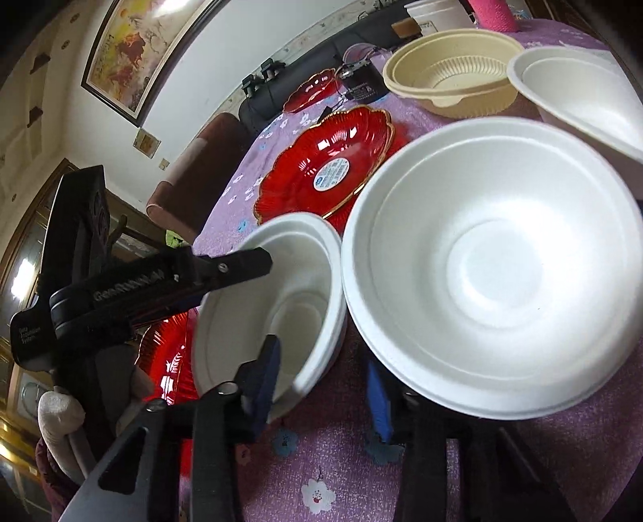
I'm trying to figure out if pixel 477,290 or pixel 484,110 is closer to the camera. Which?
Pixel 477,290
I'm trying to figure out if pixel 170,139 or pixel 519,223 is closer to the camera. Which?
Pixel 519,223
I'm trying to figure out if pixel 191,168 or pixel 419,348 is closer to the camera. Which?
Pixel 419,348
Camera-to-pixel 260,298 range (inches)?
6.8 inches
